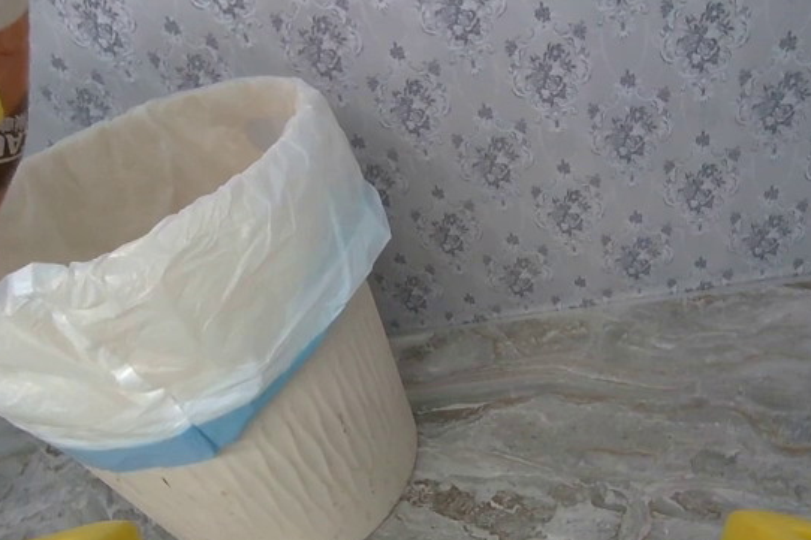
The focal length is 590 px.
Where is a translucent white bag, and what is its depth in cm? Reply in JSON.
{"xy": [181, 247], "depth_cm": 25.7}
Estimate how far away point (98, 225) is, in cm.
46.4
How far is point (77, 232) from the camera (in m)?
0.453
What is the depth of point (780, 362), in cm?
47.4
